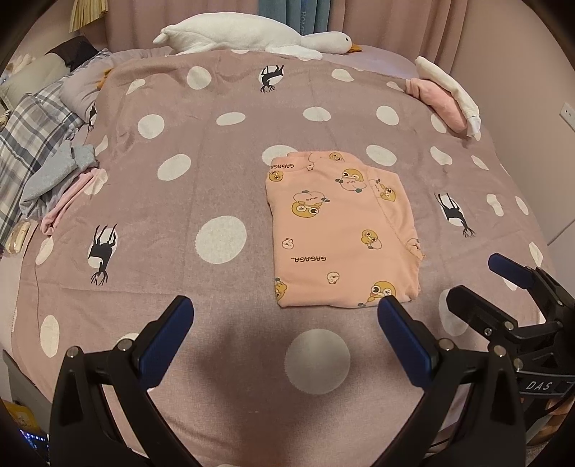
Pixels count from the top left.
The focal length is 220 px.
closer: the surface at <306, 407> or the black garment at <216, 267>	Black garment not found.
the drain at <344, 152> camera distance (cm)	Not in frame.
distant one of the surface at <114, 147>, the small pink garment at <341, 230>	surface at <114, 147>
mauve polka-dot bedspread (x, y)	<216, 162>
